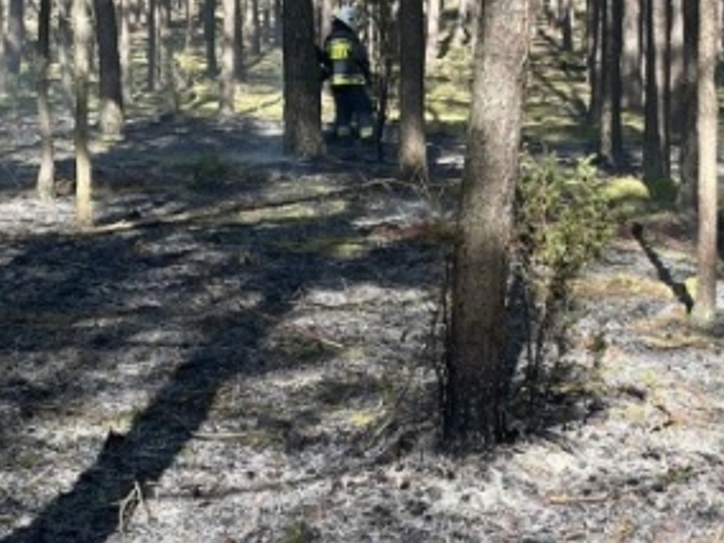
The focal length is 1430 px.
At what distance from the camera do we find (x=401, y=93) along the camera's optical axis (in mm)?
16788

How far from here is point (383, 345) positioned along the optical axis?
9337 millimetres

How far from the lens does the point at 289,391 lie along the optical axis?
27.7 feet

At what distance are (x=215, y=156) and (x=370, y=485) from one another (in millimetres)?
12783

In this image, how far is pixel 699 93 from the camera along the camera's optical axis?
8.95 metres

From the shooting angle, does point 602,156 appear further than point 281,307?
Yes

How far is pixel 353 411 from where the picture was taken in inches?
312

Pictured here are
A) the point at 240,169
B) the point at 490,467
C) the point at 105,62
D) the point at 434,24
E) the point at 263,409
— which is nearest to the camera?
the point at 490,467

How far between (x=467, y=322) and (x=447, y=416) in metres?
0.48

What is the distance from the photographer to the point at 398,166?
16.9m

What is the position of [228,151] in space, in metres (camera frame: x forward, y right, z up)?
(20.31, -1.86, 1.67)

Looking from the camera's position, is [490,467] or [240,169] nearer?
[490,467]

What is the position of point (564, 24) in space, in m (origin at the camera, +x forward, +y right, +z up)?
(38.74, 5.53, 6.72)

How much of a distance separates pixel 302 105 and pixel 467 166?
1202cm

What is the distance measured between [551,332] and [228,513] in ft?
10.6

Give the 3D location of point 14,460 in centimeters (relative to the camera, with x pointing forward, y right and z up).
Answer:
(731, -174, -95)

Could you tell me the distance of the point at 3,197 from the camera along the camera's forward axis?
52.7 ft

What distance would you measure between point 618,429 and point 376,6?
10.9 metres

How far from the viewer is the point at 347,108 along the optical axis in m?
19.4

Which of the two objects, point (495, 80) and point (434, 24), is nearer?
point (495, 80)

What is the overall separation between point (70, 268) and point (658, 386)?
5.67 meters

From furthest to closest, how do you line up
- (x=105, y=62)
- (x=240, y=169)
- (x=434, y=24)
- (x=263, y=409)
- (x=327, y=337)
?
(x=434, y=24), (x=105, y=62), (x=240, y=169), (x=327, y=337), (x=263, y=409)

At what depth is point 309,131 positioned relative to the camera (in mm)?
18991
